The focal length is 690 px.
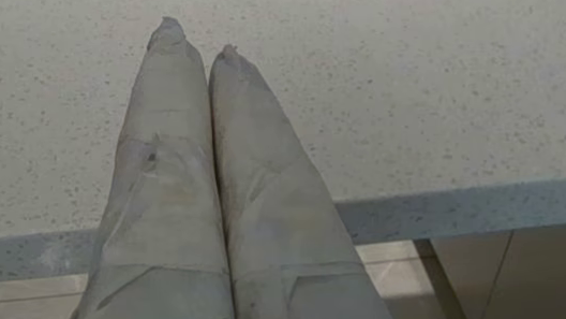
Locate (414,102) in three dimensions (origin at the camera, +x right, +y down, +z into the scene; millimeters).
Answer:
(80, -36, 461)

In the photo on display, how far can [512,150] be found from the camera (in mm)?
434

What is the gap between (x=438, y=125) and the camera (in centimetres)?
44.6

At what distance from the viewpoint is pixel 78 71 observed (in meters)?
0.470

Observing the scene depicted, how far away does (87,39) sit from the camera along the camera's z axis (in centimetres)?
49.9

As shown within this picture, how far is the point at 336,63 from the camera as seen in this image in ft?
1.594

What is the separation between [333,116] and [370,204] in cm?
6.9

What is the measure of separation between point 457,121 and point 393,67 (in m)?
0.062

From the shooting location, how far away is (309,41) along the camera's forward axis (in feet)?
1.654

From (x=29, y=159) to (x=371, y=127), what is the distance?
20.9 cm

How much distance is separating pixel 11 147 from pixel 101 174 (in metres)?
0.065

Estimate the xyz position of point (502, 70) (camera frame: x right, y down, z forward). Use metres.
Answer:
(0.140, -0.059, 0.487)

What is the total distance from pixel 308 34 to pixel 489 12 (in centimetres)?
13.5

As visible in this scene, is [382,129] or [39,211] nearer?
[39,211]

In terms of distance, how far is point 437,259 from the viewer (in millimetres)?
1442

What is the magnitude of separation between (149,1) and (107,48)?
0.227ft

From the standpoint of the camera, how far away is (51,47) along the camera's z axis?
48.8 cm

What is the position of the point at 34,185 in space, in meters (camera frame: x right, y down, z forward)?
(-0.144, 0.016, 0.391)

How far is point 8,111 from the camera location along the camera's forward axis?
43.6 centimetres
